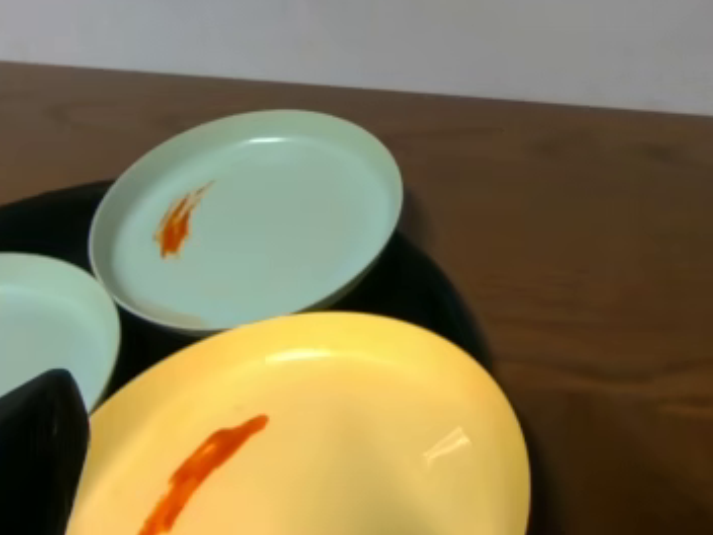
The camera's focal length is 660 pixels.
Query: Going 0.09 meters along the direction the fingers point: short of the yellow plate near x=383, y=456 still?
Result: yes
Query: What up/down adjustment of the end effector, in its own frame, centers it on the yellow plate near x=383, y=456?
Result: The up/down move of the end effector in its own frame that lines it up with the yellow plate near x=383, y=456 is 14.3 centimeters down.
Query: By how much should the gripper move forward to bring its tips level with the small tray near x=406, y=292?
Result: The forward distance from the fingertips along the gripper's pointing direction to the small tray near x=406, y=292 is 22.7 centimeters.
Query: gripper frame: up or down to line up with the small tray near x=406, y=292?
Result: In the gripper frame, pointing straight at the small tray near x=406, y=292 requires the gripper to move down.
